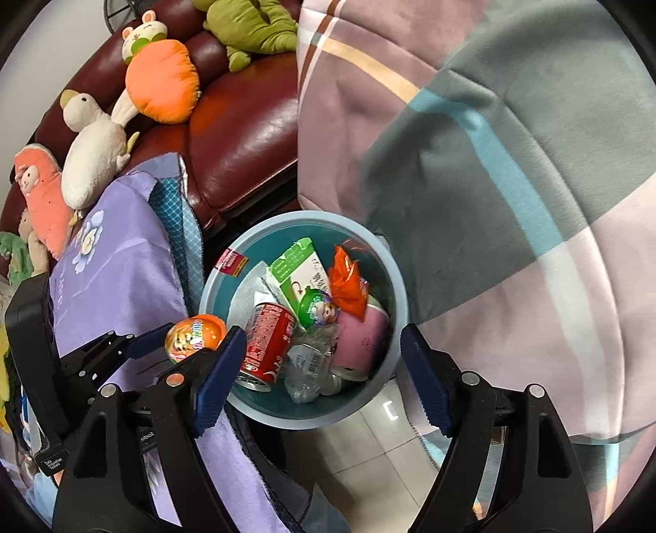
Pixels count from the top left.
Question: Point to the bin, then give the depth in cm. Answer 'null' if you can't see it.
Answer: x=394, y=283, 22.6cm

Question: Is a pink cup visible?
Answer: Yes.

